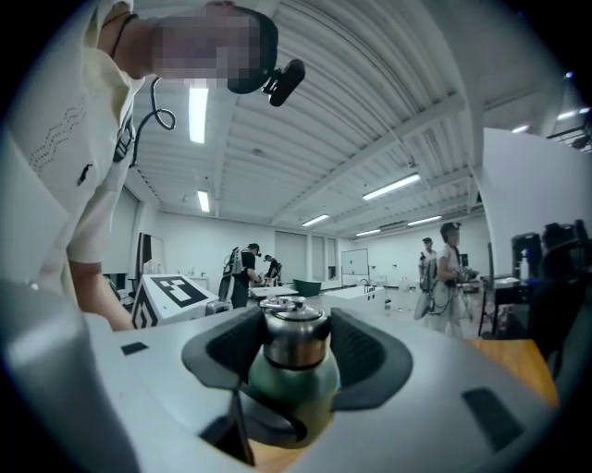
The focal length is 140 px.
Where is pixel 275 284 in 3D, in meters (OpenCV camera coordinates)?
(-0.632, 1.321, 3.820)

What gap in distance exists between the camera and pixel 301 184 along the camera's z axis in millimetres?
2890

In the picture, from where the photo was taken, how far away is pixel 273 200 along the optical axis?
3.525 meters

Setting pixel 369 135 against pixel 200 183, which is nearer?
pixel 369 135

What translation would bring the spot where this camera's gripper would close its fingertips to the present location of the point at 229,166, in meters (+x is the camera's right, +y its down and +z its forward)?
(-1.217, -1.334, 2.127)

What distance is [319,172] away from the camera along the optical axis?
2.498 metres

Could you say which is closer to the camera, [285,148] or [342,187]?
[285,148]

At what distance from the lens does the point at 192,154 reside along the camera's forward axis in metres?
1.814

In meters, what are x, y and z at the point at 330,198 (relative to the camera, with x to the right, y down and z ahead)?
(0.825, -0.982, 3.373)

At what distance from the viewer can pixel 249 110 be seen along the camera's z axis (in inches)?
50.03

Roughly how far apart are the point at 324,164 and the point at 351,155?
1.653ft

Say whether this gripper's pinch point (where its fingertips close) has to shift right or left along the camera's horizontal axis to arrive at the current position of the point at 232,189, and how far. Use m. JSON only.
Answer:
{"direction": "left", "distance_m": 1.487}

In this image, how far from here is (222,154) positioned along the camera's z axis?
1.813m

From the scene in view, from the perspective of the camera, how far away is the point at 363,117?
1.340 metres

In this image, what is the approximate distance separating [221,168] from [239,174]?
39.7cm

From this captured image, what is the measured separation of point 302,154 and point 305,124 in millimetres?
570

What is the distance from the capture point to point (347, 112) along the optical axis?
4.269 feet

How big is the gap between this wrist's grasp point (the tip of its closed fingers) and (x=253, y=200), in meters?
3.724

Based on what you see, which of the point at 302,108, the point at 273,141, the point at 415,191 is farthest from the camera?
the point at 415,191

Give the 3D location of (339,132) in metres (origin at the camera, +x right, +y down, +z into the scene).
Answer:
(0.567, -1.441, 1.617)

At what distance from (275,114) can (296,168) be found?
3.589 ft

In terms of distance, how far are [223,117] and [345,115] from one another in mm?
1480

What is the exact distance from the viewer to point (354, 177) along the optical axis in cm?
257.1

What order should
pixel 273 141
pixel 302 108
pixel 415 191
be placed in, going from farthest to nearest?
pixel 415 191
pixel 273 141
pixel 302 108

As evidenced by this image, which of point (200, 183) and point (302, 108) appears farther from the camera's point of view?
point (200, 183)

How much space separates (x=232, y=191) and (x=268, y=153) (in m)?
1.484
